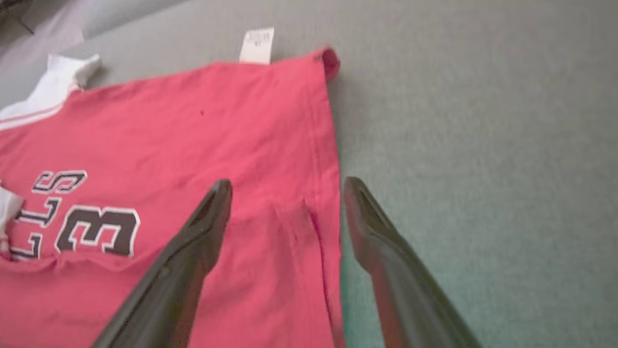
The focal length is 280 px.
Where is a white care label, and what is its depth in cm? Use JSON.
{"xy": [258, 38], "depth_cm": 23.8}
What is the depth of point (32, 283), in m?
0.215
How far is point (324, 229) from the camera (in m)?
0.165
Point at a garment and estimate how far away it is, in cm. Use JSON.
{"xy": [111, 155], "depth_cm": 24.2}
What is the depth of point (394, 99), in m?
0.193
